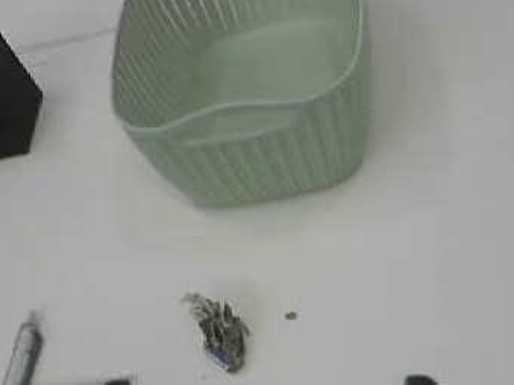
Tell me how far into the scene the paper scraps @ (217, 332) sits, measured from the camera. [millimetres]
413 mm.
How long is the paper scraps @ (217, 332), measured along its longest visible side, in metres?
0.044 m.
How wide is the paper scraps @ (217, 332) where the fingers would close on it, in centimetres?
2.4 cm.
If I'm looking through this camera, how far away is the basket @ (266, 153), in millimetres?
424 mm.
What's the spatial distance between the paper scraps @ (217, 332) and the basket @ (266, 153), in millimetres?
105 mm.
